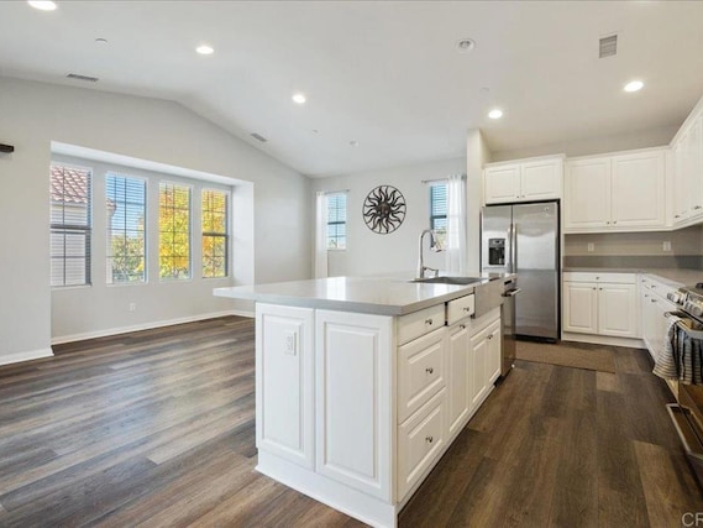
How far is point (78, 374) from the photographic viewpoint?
3481 mm

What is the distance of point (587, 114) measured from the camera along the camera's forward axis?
4294 millimetres

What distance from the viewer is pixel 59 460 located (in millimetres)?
2022

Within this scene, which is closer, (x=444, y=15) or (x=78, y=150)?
(x=444, y=15)

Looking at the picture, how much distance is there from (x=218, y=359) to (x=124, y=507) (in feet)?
7.74

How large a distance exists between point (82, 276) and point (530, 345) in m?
5.92

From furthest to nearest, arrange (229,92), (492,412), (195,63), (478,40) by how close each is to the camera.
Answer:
(229,92)
(195,63)
(478,40)
(492,412)

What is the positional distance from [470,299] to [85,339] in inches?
200

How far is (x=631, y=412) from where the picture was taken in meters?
2.60

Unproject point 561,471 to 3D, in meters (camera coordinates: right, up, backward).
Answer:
(1.08, -1.07, -1.90)

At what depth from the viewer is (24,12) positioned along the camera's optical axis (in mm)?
2913

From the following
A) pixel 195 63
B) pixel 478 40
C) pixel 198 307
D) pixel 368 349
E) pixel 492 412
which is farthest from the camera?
pixel 198 307

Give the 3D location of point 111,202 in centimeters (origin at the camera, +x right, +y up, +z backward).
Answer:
(-341, 88, -522)

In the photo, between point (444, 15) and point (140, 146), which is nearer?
point (444, 15)

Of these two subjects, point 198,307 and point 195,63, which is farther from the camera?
point 198,307

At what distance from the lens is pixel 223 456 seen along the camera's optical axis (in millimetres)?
2057

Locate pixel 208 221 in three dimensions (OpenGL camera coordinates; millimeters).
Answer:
(-2535, 743, -6491)

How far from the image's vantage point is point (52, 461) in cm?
201

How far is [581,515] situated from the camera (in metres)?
1.58

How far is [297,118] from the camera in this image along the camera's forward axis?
17.3 feet

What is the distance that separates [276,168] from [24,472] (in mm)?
5871

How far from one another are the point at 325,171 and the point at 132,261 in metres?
3.75

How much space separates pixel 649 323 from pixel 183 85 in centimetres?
596
